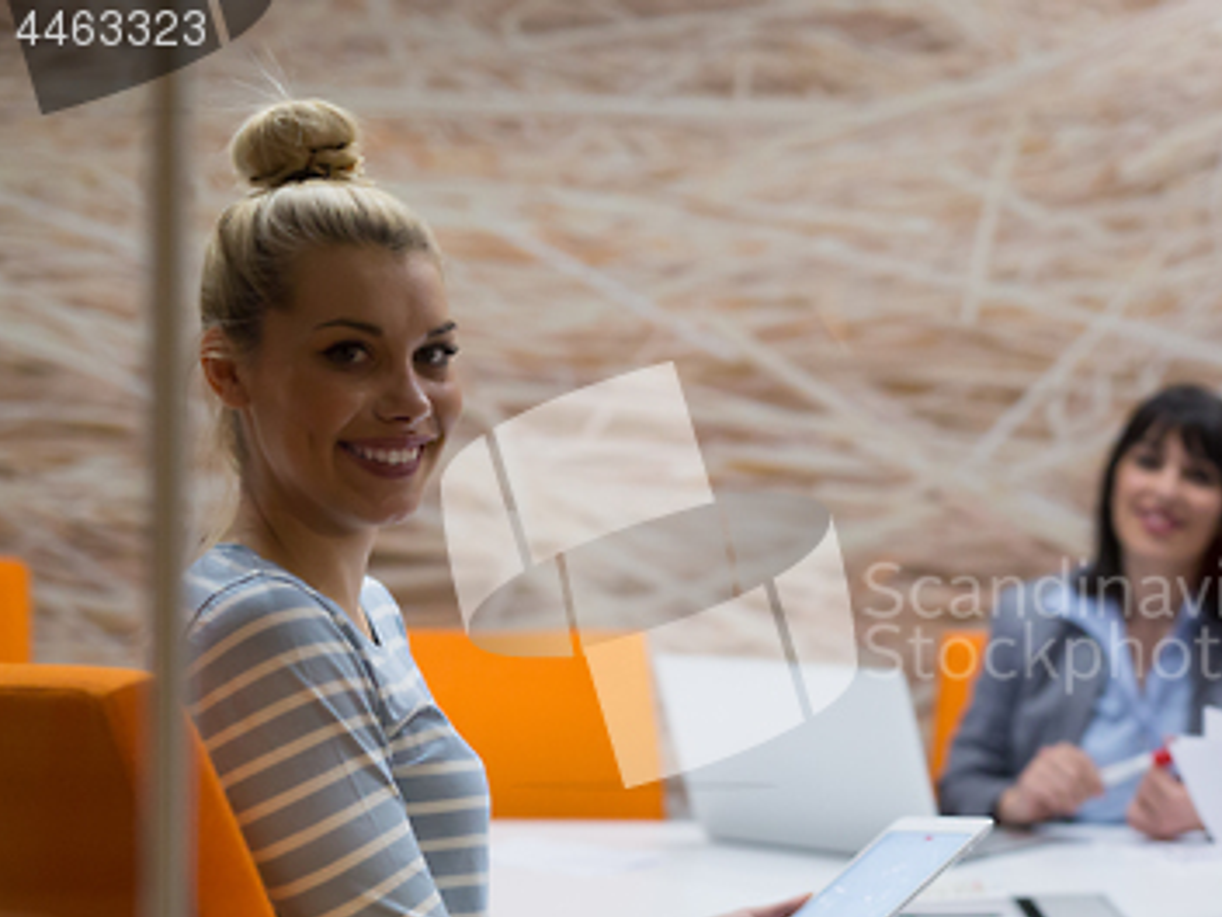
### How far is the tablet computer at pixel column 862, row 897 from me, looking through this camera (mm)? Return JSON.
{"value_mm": 1726}

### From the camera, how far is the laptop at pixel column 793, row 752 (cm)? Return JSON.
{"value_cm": 217.9}

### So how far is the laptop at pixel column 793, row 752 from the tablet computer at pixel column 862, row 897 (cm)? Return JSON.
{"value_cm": 46.5}

